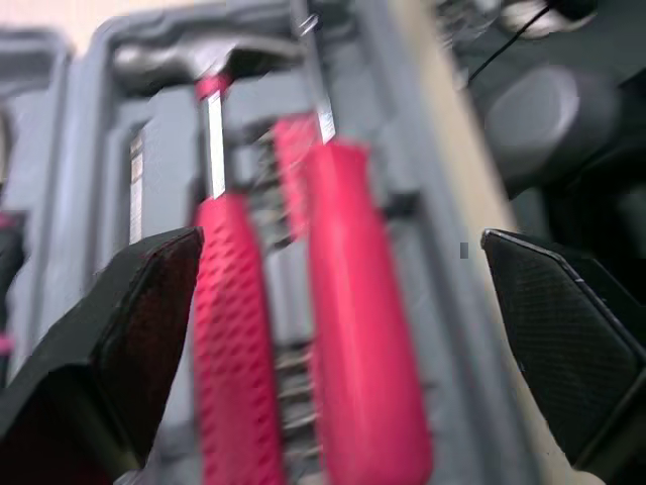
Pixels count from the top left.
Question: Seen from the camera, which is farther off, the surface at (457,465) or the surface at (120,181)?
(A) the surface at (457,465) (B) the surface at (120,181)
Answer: (B)

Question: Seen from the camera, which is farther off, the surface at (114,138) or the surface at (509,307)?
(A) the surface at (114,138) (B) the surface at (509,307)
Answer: (A)

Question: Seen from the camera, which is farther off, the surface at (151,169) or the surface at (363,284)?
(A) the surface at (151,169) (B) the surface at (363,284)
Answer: (A)

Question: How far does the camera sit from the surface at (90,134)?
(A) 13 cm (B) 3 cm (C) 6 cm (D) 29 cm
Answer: (A)

